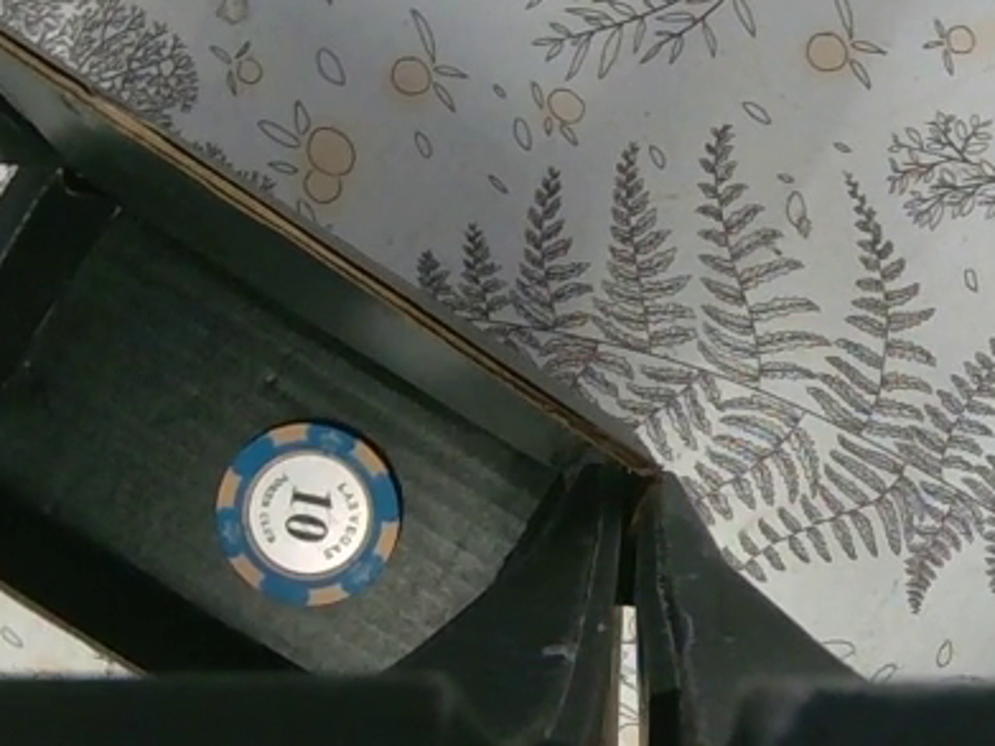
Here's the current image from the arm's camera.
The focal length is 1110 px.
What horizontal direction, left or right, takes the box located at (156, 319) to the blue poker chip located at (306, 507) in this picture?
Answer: Right
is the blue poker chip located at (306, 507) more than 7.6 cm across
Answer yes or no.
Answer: No
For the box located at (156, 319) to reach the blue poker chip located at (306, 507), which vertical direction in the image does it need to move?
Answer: Down
